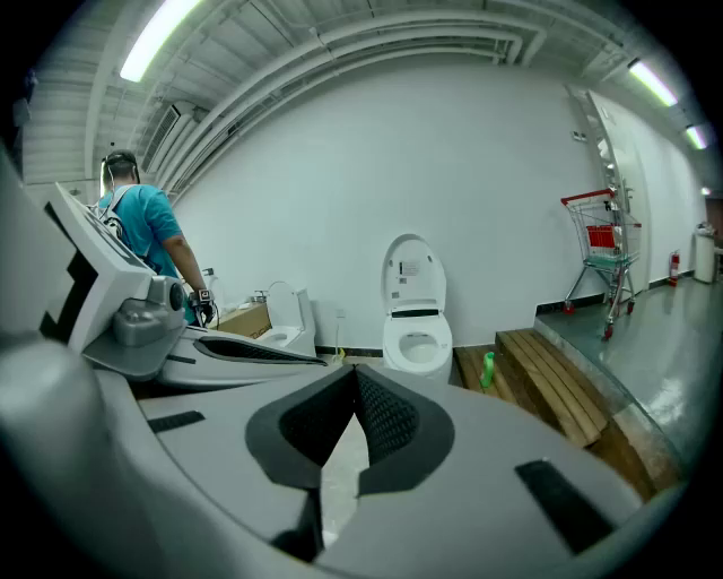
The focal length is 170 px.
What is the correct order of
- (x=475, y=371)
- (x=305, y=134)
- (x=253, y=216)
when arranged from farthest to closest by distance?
(x=253, y=216) → (x=305, y=134) → (x=475, y=371)

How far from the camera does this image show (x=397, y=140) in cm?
100.4

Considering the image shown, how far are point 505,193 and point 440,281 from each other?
31.01 inches

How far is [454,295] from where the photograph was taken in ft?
3.697

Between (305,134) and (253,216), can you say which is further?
(253,216)

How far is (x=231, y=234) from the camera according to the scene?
1662mm

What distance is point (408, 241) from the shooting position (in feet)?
3.652

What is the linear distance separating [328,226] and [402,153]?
784 millimetres

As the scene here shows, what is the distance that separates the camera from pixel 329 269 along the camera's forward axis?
1.382 m

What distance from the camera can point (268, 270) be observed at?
1.582 meters

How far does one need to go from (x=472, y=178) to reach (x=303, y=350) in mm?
1774

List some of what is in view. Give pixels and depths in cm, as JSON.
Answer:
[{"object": "bowl", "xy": [415, 344], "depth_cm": 103.4}]

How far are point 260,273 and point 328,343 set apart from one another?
993 millimetres

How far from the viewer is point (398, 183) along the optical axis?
1.077m

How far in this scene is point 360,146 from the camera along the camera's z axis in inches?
42.69

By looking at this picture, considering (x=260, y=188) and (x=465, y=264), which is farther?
(x=260, y=188)

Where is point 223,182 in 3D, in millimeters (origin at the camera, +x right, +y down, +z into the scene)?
(-1646, -1261, 1563)

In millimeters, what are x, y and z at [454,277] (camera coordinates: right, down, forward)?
(675, -60, 1104)
